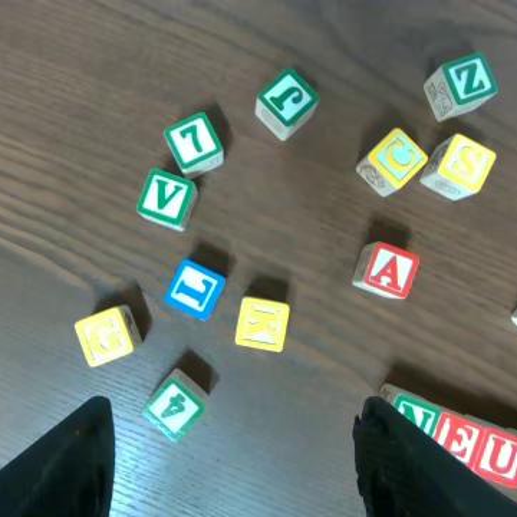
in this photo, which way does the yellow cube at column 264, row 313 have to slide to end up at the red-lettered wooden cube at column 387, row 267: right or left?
right

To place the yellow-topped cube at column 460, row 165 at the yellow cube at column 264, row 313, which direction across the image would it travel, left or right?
left

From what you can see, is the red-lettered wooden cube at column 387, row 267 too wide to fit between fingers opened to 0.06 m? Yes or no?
no

